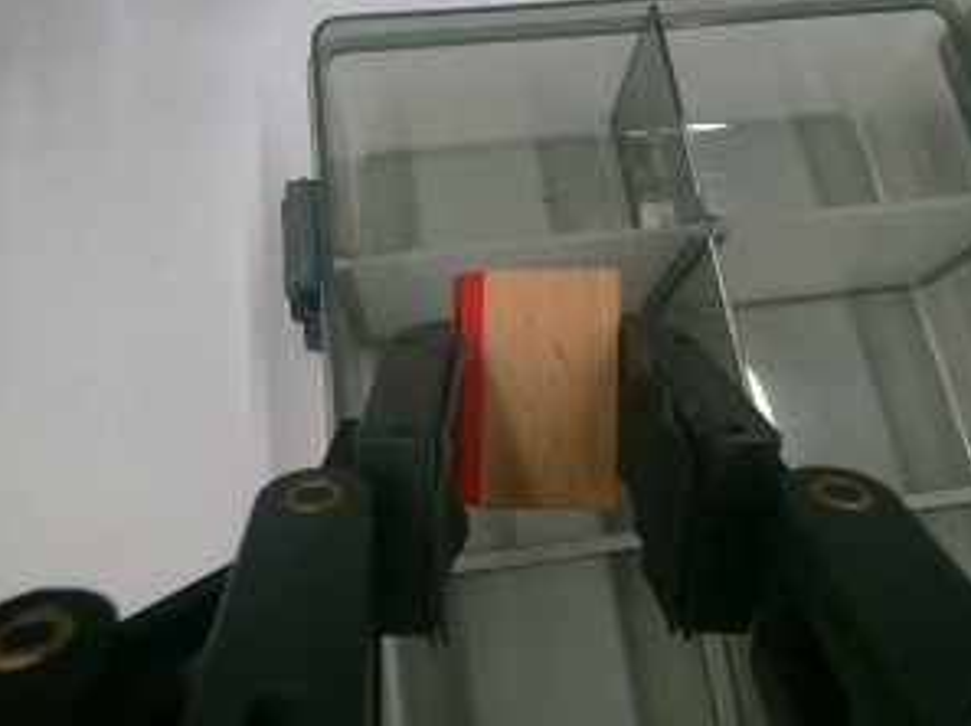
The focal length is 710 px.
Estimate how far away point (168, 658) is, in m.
0.062
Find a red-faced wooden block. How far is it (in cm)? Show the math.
Location: (541, 387)
Opposite edges: (536, 269), (536, 508)
Span in pixels = 508 - 269 = 239 px
True span ≈ 3.0 cm
Distance = focal length * true span / span in pixels = 710 * 3.0 / 239 = 8.9 cm
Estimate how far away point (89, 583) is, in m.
0.138
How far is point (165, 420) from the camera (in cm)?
14.8
